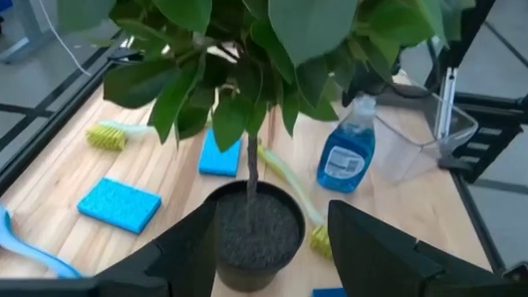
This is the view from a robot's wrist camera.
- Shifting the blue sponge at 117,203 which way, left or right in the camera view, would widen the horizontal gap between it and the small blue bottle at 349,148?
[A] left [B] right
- [A] left
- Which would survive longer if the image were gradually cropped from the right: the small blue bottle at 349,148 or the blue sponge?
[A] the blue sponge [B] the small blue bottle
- [A] the blue sponge
